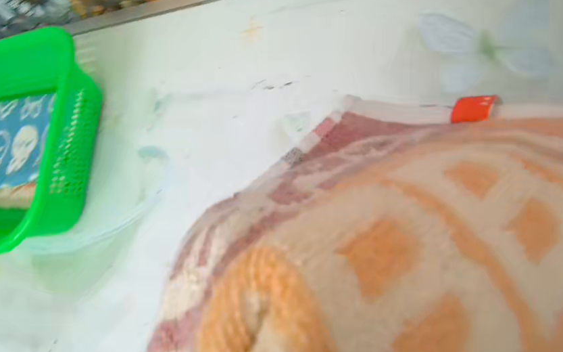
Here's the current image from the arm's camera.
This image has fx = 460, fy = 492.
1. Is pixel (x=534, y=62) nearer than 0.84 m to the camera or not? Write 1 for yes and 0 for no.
1
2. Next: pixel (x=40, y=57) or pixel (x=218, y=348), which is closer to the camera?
pixel (x=218, y=348)
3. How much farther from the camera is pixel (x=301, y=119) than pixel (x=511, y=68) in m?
~0.07 m
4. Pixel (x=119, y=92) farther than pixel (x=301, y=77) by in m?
~0.11 m
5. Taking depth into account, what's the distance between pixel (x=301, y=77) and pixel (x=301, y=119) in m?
~0.05 m
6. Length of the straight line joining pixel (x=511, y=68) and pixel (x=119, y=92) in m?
~0.46 m
